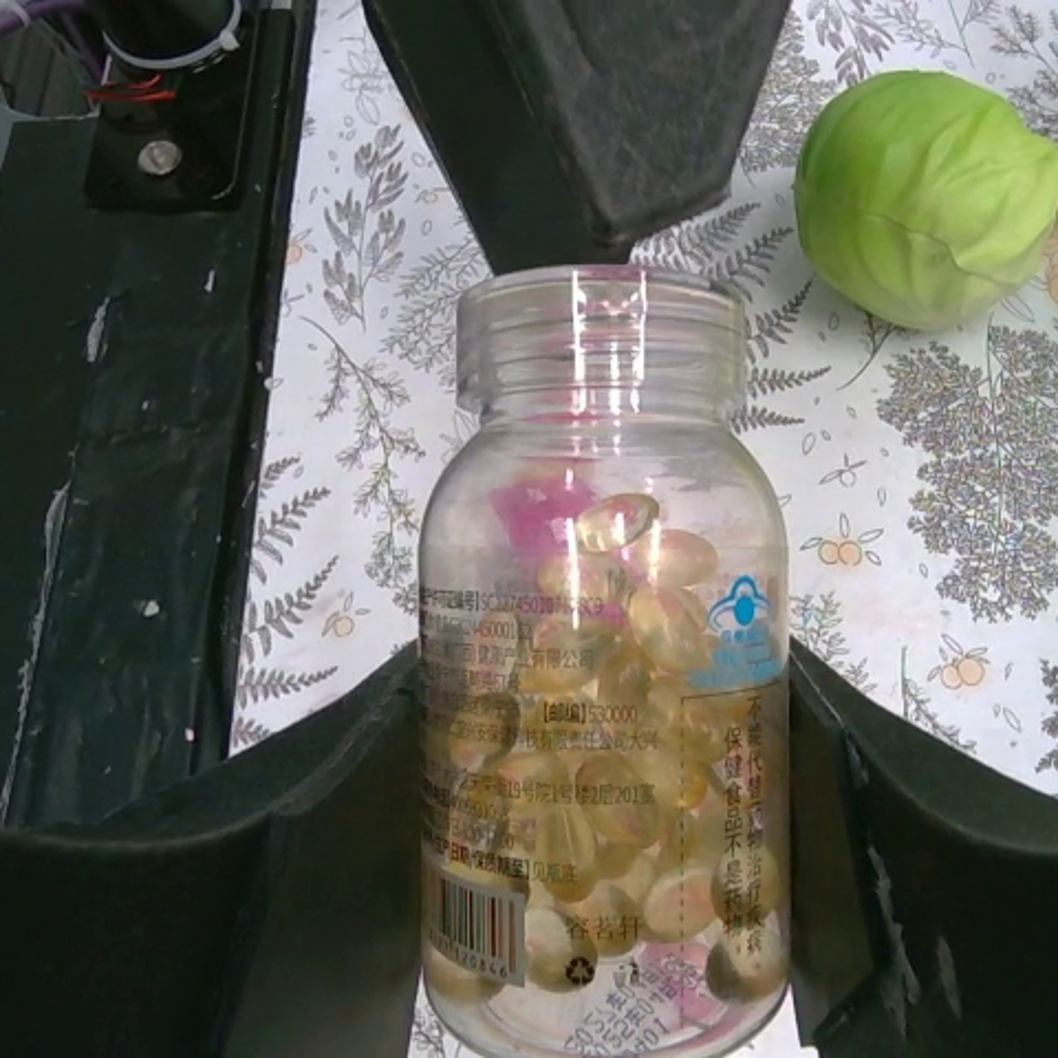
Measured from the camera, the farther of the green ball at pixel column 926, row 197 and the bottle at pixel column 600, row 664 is the green ball.
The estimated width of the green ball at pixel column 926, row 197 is 91mm.
